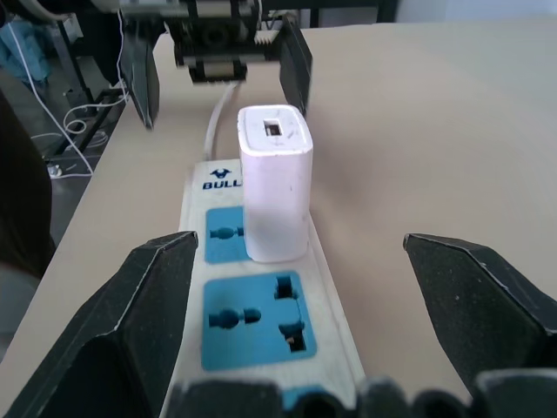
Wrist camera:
Find the charger. Give the pixel, then the depth in centimetres. It may not be in the frame, in which case answer "None".
column 274, row 187, 12 centimetres
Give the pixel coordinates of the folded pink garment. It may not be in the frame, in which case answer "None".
None
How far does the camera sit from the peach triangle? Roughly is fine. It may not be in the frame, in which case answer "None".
None
